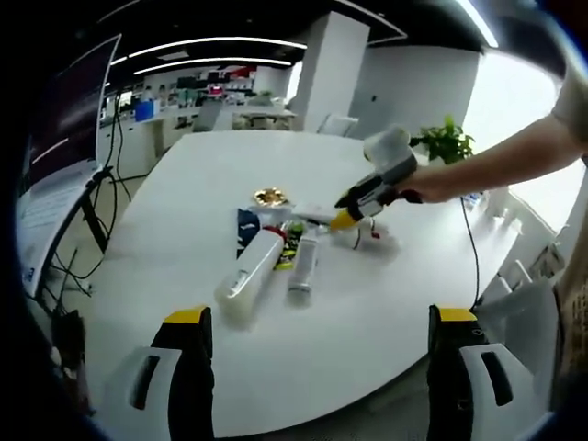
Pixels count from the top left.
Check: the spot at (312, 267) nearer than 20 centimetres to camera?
No
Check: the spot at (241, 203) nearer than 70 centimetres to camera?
Yes
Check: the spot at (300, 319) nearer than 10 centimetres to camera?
No
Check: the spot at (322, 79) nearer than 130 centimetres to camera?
No
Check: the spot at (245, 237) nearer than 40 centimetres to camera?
Yes
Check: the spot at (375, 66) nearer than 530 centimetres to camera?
Yes
